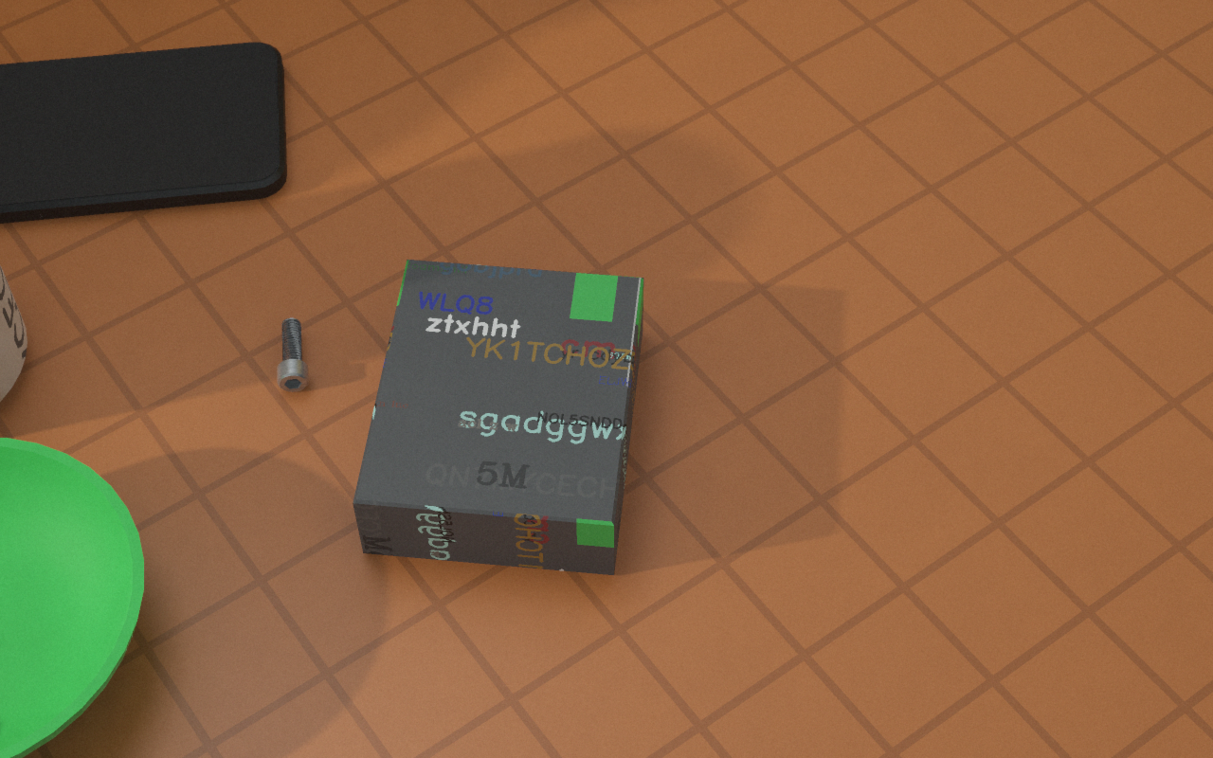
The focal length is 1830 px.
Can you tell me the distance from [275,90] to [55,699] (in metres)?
0.229

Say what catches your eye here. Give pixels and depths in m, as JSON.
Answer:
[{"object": "box", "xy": [503, 418], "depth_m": 0.515}]

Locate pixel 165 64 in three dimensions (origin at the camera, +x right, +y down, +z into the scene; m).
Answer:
(-0.151, -0.108, 0.629)

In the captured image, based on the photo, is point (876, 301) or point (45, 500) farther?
point (876, 301)

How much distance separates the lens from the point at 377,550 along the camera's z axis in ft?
1.699

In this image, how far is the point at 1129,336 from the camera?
0.567 meters

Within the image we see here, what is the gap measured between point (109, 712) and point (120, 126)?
21.3cm

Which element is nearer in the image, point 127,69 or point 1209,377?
point 1209,377

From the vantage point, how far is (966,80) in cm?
63.5

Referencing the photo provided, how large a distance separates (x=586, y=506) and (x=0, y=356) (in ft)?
0.596

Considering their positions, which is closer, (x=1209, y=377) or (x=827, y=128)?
(x=1209, y=377)

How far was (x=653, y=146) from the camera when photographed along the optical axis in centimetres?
61.6

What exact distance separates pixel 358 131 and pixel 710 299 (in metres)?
0.138

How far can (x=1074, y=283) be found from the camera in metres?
0.580

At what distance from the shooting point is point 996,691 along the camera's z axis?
49.4 cm

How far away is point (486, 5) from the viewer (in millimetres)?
658

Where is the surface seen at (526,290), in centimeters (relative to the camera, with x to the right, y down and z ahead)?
(-2.4, -2.6, 54.3)

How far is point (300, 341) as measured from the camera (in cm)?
56.0
